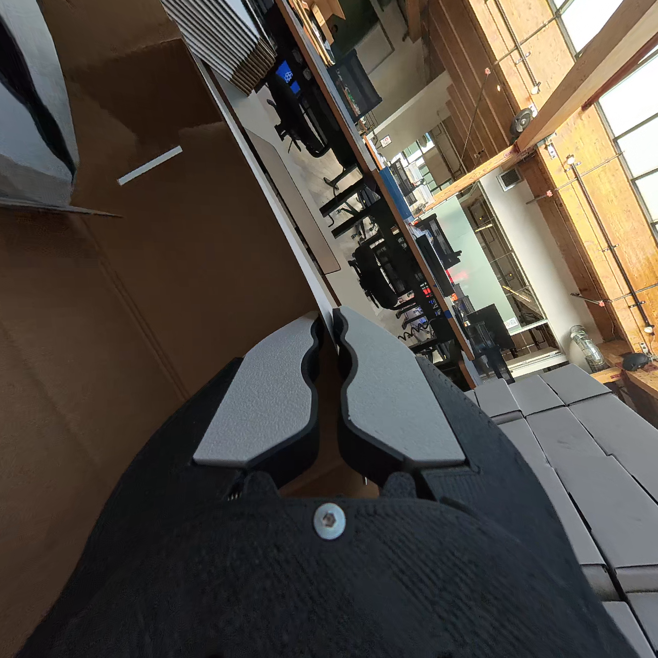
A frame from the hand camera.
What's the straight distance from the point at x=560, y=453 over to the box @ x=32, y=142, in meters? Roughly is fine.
~0.48 metres.
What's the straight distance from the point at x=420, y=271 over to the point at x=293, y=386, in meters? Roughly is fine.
~1.77 metres.
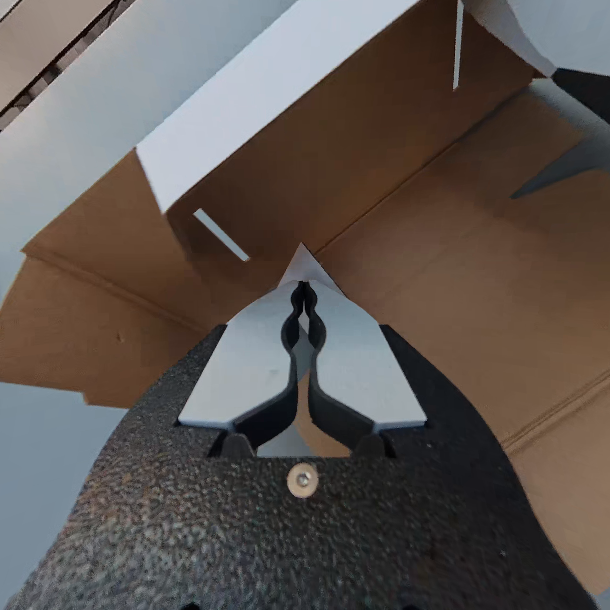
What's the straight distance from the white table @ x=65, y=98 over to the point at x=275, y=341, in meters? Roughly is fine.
~0.32 metres.
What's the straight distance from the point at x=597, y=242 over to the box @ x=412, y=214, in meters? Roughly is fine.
~0.10 metres.
